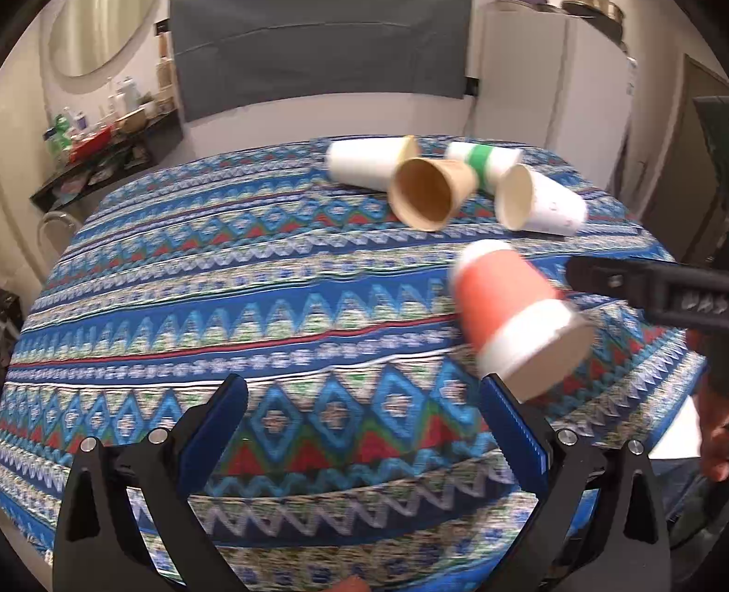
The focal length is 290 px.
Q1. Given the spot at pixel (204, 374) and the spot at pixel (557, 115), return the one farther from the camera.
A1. It's the spot at pixel (557, 115).

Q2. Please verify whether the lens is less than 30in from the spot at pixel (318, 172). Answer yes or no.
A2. Yes.

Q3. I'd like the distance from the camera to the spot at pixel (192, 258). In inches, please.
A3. That's 9.4in.

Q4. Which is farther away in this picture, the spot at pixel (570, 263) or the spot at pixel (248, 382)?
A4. The spot at pixel (248, 382), by depth.

